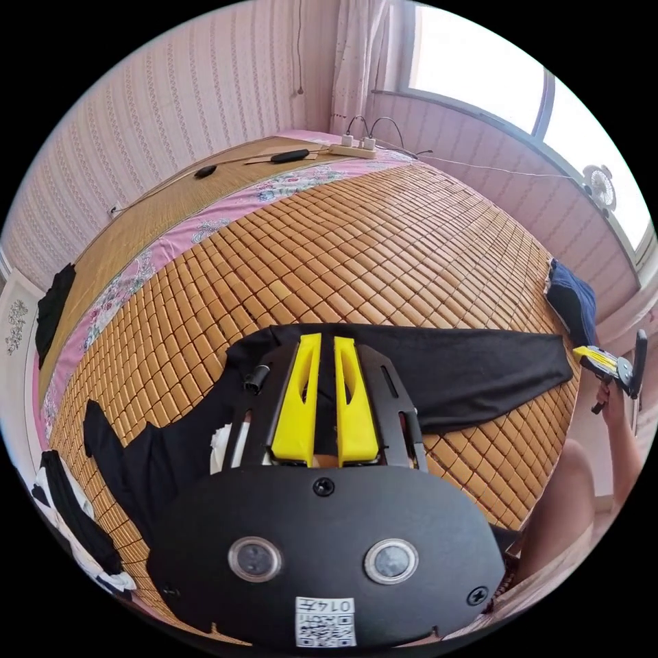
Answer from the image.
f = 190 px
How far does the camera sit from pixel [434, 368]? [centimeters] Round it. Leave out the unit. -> 26
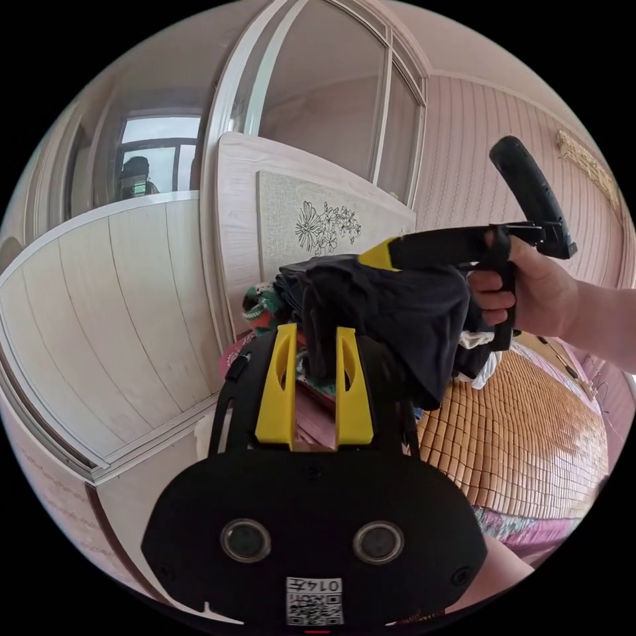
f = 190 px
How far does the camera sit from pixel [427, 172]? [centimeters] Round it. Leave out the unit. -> 133
